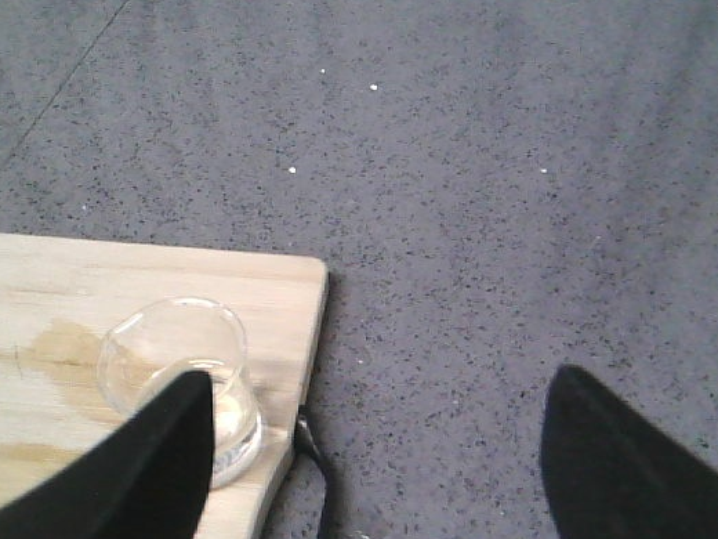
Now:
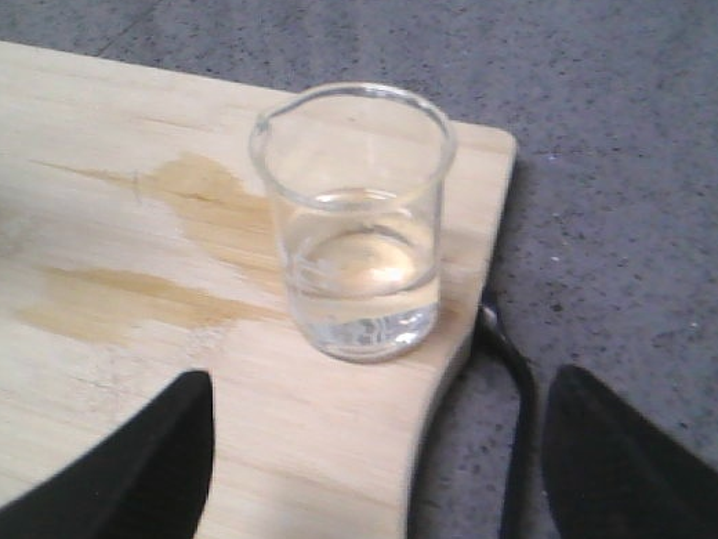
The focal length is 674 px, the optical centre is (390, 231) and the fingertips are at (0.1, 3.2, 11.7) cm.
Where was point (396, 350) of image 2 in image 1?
[233, 475]
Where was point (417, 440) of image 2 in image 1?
out of view
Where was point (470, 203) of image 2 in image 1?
[289, 334]
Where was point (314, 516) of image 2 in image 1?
out of view
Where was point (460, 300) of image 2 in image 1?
[281, 423]
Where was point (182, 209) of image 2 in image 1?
[58, 376]
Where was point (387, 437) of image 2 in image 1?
out of view
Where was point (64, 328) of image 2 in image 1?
out of view
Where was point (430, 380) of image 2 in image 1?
[257, 496]
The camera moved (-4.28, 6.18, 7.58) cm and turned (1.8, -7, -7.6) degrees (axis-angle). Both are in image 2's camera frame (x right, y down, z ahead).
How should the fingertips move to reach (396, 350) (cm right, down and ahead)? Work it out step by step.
Match in image 1: (233, 475)
Lens distortion: small
Corrected for the turn = (233, 475) rotated by (-1.8, 7, 7.6) degrees = (285, 476)
Disparity in y = 476 − 350 = 126 px
Pixels from centre = 476 − 231 = 245 px
Depth = (focal length × move down − pixels from centre × move ahead) ÷ disparity = (674 × 6.18 − 245 × 7.58) ÷ 126 = (4165.32 − 1857.1) ÷ 126 = 2308.22 ÷ 126 = 18.3 cm
Right of the camera = (x − centre x) × depth ÷ focal length = (396 − 390) × 18.3 ÷ 674 = 0.2 cm
Down from the camera = (y − centre y) × depth ÷ focal length = (350 − 231) × 18.3 ÷ 674 = 3.2 cm
From the fingertips = (right, down, depth) − fingertips = (0.2, 3.2, 18.3) − (0.1, 3.2, 11.7) = (0.1, 0.0, 6.6) cm
Would the fingertips close on that exact spot? no
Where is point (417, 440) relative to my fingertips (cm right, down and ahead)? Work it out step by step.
Match in image 1: out of view, so can't triangulate
Depth by eye ≈ 17.0 cm
Right of the camera = (x − centre x) × depth ÷ focal length = (417 − 390) × 17.0 ÷ 674 = 0.7 cm
Down from the camera = (y − centre y) × depth ÷ focal length = (440 − 231) × 17.0 ÷ 674 = 5.3 cm
From the fingertips = (right, down, depth) − fingertips = (0.7, 5.3, 17.0) − (0.1, 3.2, 11.7) = (0.6, 2.1, 5.3) cm
Would the fingertips close on that exact spot? no
